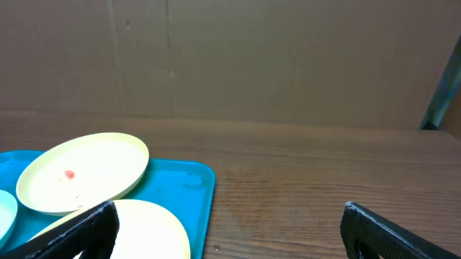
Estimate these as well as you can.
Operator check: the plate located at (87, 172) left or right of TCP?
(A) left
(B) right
A
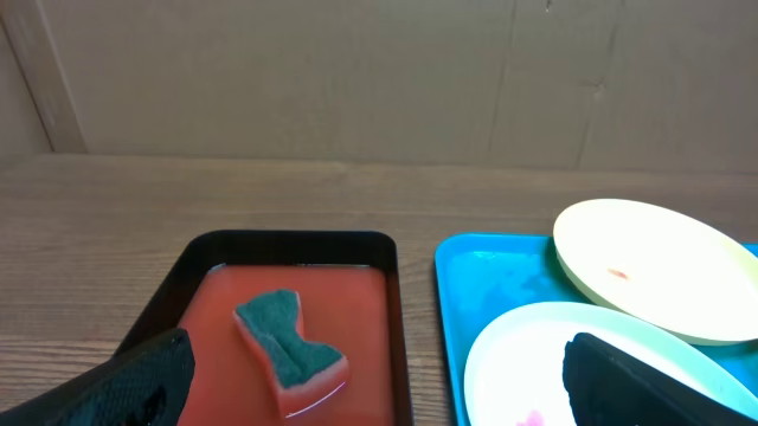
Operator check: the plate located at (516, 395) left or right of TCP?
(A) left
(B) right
B
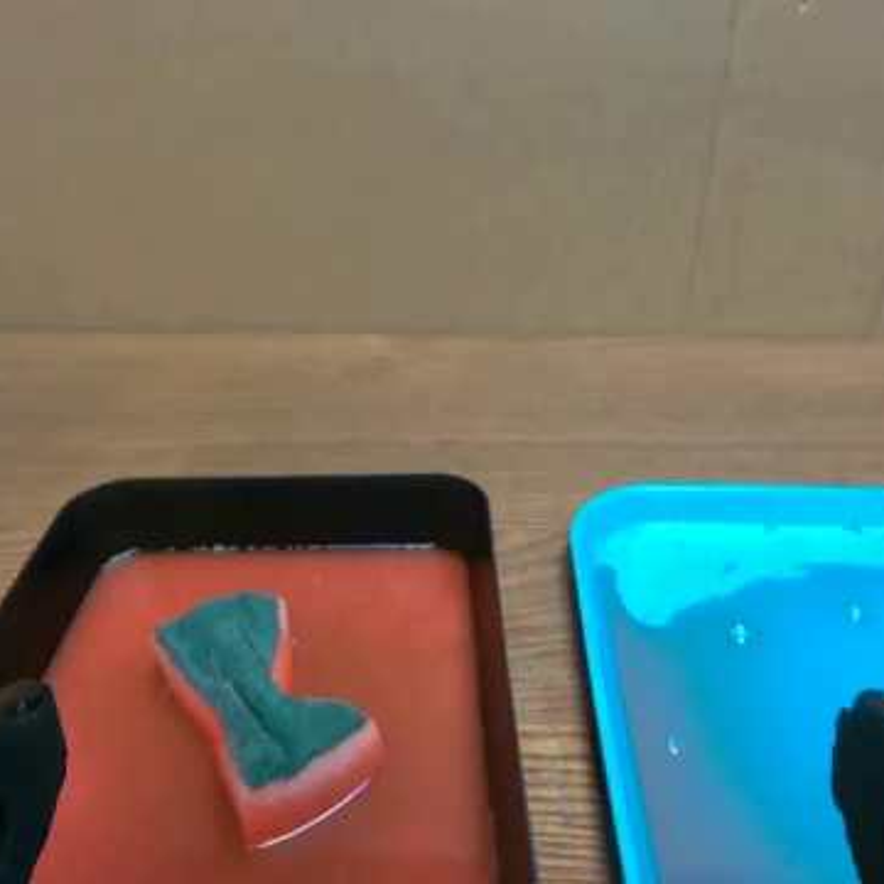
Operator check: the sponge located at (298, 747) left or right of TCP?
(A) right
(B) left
B
